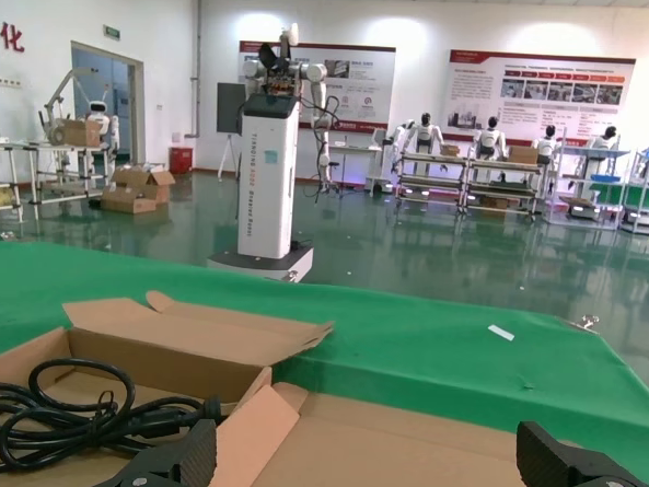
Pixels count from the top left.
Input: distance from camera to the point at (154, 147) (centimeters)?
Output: 647.3 cm
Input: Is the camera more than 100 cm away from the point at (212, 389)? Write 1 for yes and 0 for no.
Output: 0
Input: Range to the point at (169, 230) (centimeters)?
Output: 419.9 cm
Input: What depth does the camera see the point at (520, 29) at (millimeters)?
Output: 5806 mm
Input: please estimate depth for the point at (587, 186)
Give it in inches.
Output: 222.3 in
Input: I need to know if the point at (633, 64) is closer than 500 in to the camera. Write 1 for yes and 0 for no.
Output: 1
